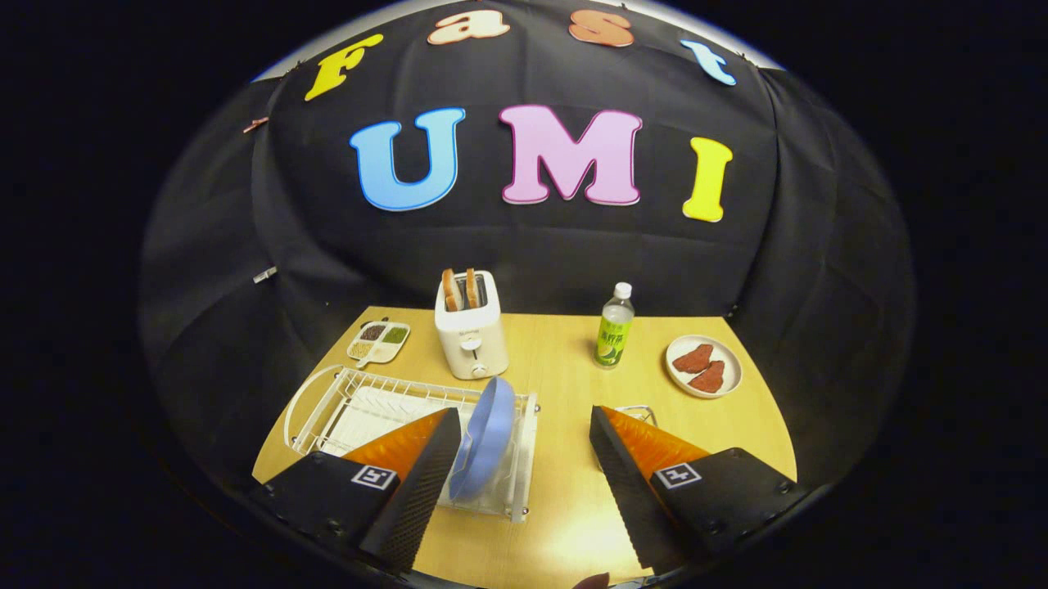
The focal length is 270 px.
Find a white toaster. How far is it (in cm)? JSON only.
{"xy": [471, 328], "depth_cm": 45.7}
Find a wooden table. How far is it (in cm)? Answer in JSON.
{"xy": [565, 384], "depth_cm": 52.1}
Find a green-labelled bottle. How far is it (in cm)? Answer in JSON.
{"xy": [615, 328], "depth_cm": 48.3}
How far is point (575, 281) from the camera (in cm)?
76.5
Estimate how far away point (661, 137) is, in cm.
49.6
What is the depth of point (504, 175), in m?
0.578
